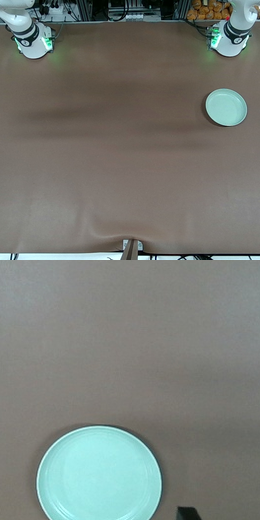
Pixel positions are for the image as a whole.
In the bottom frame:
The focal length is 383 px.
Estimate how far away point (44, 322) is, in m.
0.593
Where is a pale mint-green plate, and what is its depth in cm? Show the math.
Position in the image: (99, 469)
Endpoints: (37, 484), (161, 484)
Size in the image = 161 - 37 = 124 px
True size ~ 20.1 cm
Depth = focal length * true size / size in the image = 383 * 20.1 / 124 = 62.1 cm
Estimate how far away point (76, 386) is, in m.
0.608
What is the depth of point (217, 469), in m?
0.624
